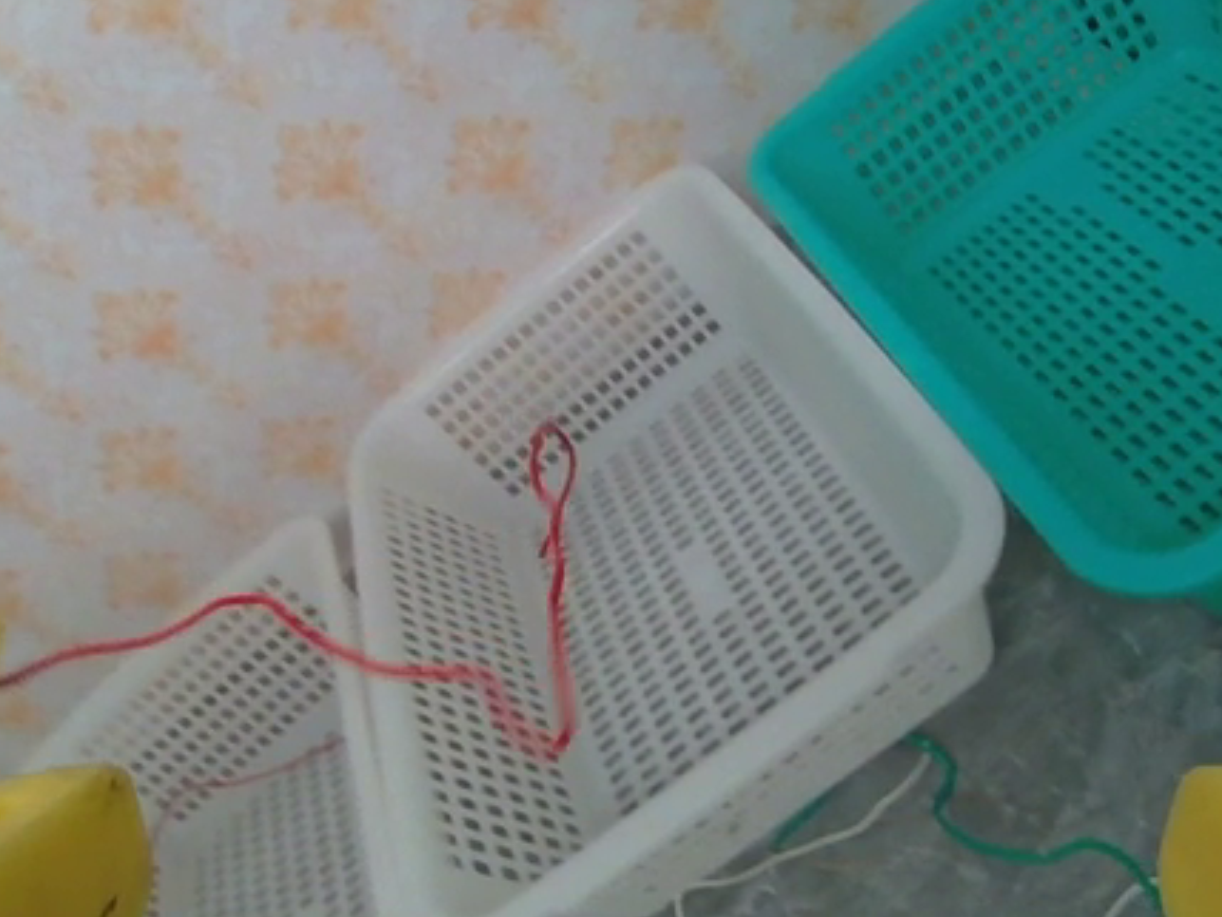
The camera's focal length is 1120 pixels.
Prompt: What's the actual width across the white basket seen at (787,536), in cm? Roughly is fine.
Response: Close to 26 centimetres.

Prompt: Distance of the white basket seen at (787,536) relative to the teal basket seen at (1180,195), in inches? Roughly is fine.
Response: Somewhere around 10 inches.

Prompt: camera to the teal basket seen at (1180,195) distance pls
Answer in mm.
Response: The camera is 528 millimetres from the teal basket seen at (1180,195).

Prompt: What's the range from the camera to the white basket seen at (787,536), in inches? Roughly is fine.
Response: It's 21 inches away.

